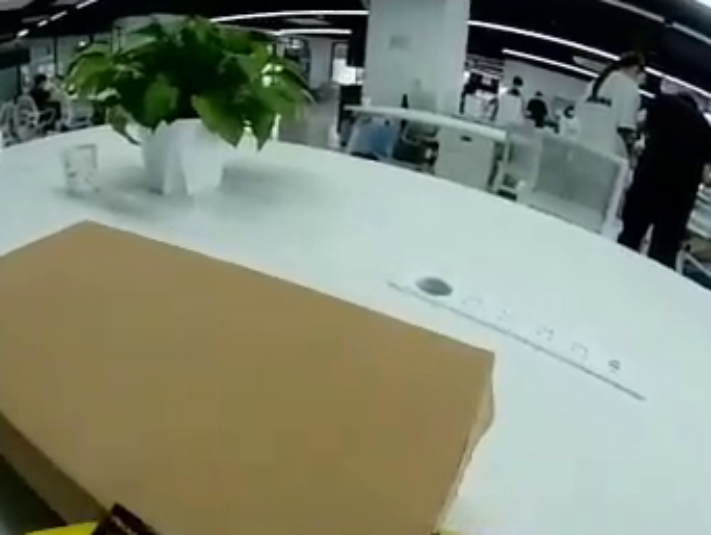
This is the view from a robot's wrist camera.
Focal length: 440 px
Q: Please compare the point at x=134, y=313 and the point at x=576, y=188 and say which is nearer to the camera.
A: The point at x=134, y=313.
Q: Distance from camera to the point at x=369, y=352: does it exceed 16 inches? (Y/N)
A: N.
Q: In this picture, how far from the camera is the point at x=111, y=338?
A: 6.2 inches.
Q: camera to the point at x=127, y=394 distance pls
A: 5.2 inches.
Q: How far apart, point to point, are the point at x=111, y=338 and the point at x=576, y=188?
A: 84.8 inches.
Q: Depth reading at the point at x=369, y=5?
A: 210.1 inches.
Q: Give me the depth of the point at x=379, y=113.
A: 148.8 inches.
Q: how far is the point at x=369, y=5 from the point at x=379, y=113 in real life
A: 108.0 inches.
